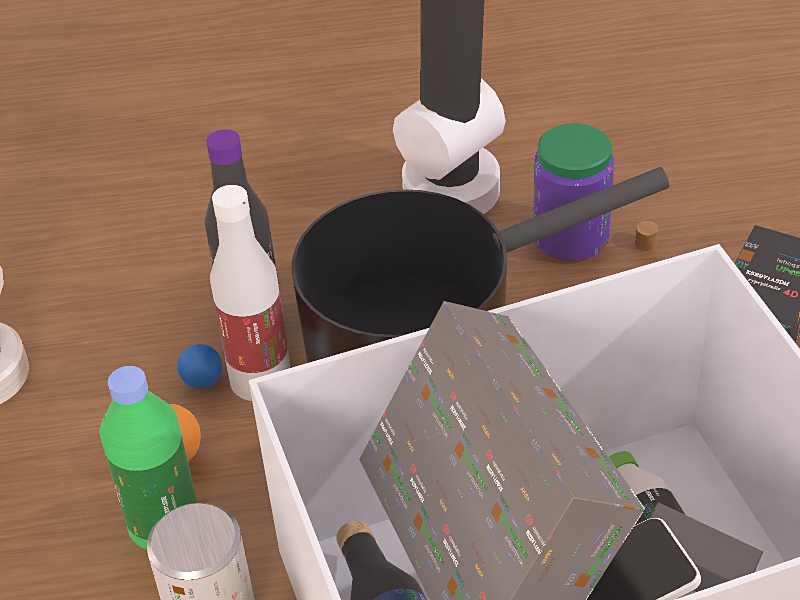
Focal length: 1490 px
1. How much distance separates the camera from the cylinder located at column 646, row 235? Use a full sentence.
The estimated depth of the cylinder located at column 646, row 235 from the camera is 152 centimetres.
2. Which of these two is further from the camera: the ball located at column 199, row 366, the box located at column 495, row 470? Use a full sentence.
Of the ball located at column 199, row 366 and the box located at column 495, row 470, the more remote from the camera is the ball.
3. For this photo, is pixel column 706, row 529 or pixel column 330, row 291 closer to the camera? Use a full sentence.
Comparing how far pixel column 706, row 529 and pixel column 330, row 291 are from the camera, the nearer is pixel column 706, row 529.
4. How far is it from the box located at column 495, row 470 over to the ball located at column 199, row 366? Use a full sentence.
The box located at column 495, row 470 and the ball located at column 199, row 366 are 46 centimetres apart.
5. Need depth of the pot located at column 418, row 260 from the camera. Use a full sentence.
Measured from the camera, the pot located at column 418, row 260 is 150 centimetres away.
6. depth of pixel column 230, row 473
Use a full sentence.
From the look of it, pixel column 230, row 473 is 135 centimetres from the camera.
